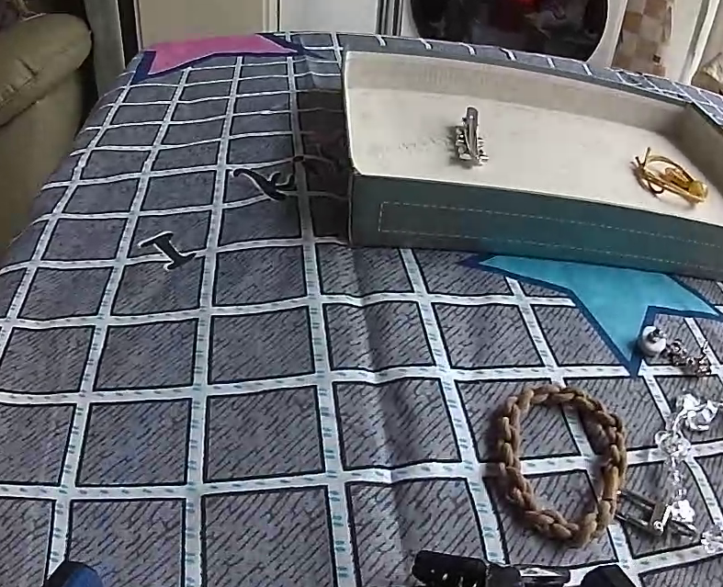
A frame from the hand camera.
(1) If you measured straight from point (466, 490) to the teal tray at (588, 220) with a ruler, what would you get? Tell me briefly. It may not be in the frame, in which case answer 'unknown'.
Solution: roughly 0.14 meters
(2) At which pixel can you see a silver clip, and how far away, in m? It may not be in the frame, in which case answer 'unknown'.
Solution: (468, 137), 0.33 meters
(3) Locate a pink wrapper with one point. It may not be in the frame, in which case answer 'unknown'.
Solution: unknown
